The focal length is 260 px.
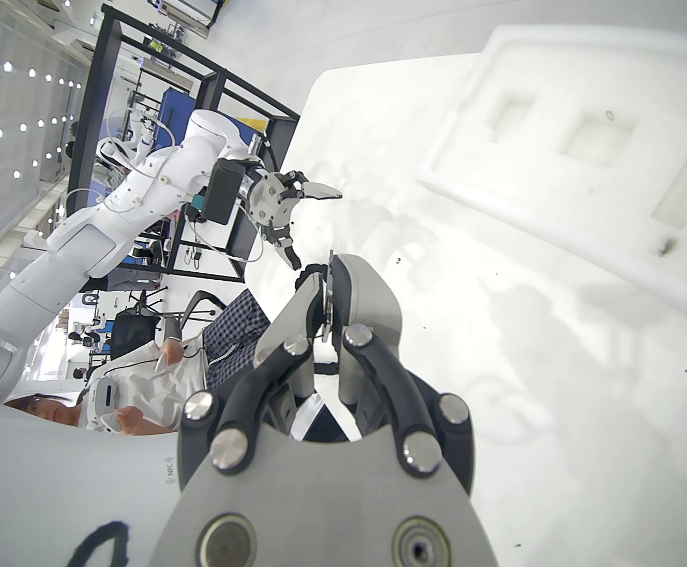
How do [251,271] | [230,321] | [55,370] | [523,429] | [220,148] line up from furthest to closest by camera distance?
1. [55,370]
2. [230,321]
3. [251,271]
4. [220,148]
5. [523,429]

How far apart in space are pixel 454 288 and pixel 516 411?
0.148 m

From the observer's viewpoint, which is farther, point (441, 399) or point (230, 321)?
point (230, 321)

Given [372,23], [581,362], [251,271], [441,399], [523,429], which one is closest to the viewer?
[441,399]

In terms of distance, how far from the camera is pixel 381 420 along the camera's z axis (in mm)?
74

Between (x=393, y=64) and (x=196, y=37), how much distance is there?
703.3cm

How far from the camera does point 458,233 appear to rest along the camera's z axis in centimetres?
32.9

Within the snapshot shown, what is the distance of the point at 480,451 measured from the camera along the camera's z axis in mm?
274

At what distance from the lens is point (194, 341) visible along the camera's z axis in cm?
107.7

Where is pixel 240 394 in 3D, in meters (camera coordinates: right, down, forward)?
(-0.025, 0.033, 0.071)

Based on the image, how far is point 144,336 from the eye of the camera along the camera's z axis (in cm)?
218.2

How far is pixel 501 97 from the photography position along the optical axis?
0.275m

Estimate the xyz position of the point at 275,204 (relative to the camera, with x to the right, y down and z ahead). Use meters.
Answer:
(-0.080, -0.100, 0.365)

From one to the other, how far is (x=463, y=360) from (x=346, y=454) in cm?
29.7

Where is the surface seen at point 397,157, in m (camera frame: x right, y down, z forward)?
(0.110, -0.195, 0.417)

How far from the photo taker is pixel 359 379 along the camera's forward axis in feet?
0.287

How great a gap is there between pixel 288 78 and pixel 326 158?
215.5cm

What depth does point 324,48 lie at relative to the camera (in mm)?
1781

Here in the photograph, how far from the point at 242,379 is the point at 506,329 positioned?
29.9 cm

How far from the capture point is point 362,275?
10.6cm

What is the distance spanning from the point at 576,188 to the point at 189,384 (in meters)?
1.114

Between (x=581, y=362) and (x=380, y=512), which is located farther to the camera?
(x=581, y=362)
